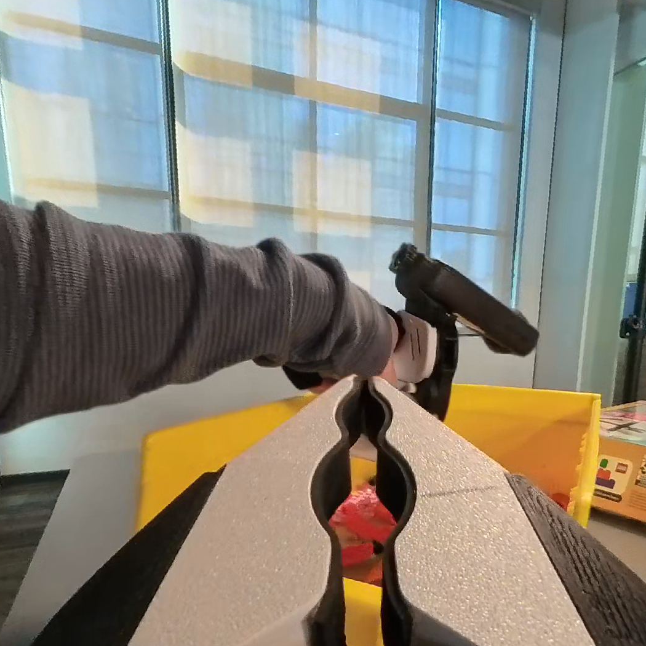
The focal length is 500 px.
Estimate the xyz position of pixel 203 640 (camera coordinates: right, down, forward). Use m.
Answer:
(-0.016, 0.043, 0.061)

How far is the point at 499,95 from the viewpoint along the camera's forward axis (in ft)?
11.725

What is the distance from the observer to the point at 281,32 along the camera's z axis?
3.076m

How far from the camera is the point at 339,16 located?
3.196 m

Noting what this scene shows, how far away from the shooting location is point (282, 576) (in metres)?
0.070

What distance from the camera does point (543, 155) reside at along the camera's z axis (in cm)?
360.9

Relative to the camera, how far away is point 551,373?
135.03 inches

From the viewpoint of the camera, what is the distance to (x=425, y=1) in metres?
3.384

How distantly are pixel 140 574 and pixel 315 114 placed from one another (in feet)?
10.750

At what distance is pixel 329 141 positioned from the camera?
3163mm

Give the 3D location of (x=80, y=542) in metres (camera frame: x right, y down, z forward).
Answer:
(-0.172, 0.161, 0.346)

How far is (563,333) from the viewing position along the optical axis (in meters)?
3.378

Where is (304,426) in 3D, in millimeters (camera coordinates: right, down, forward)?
(-3, 24, 108)
